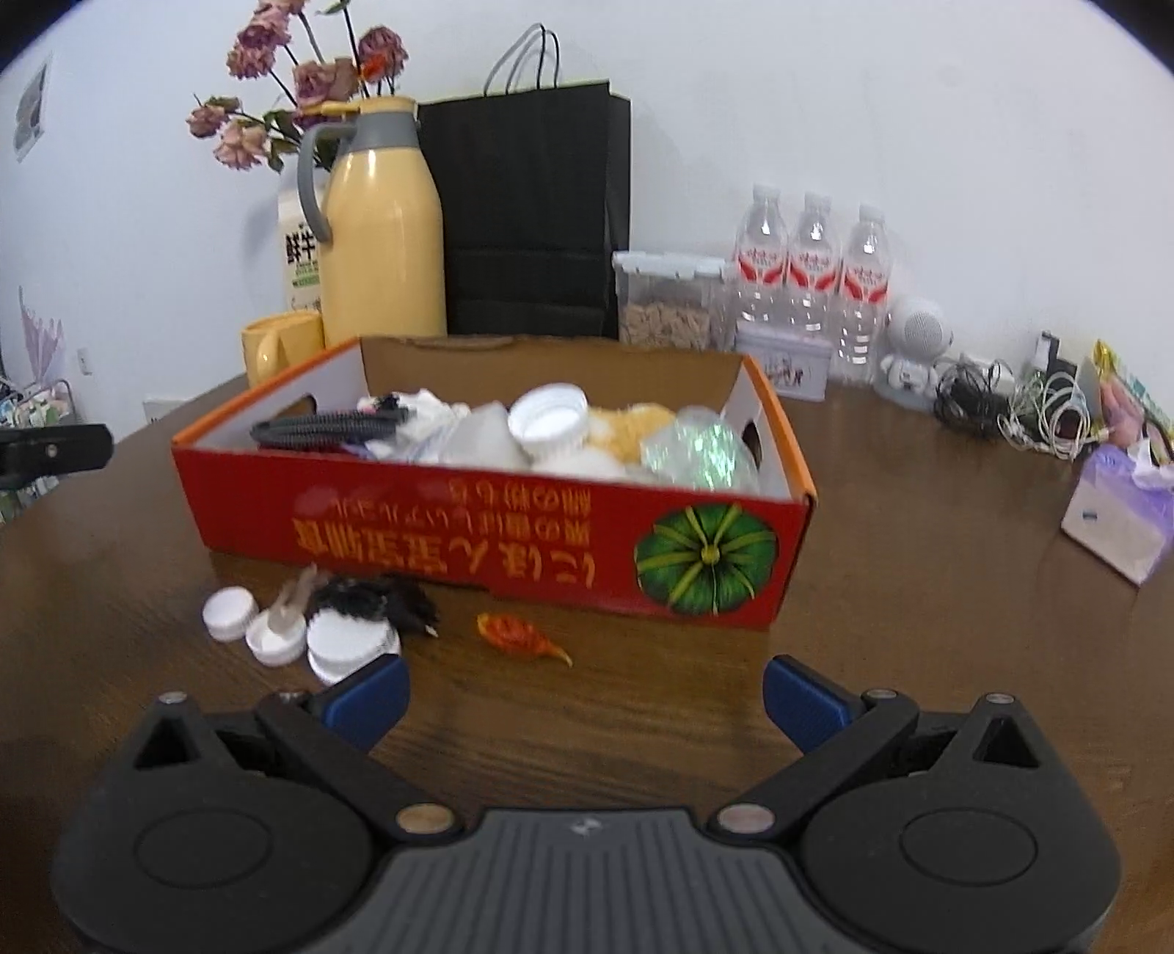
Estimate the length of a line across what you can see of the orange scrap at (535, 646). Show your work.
Physical span: about 4.5 cm
Endpoints: (475, 619), (573, 664)
Span in pixels = sqrt((573 - 475)^2 + (664 - 619)^2) = 108 px
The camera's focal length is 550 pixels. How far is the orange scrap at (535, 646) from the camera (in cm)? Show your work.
Depth = focal length * physical span / span in pixels = 550 * 4.5 / 108 = 22.9 cm
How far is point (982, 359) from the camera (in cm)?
53.0
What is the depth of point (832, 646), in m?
0.234
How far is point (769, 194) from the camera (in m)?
0.520
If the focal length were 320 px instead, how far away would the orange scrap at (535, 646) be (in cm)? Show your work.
Depth = focal length * physical span / span in pixels = 320 * 4.5 / 108 = 13.3 cm
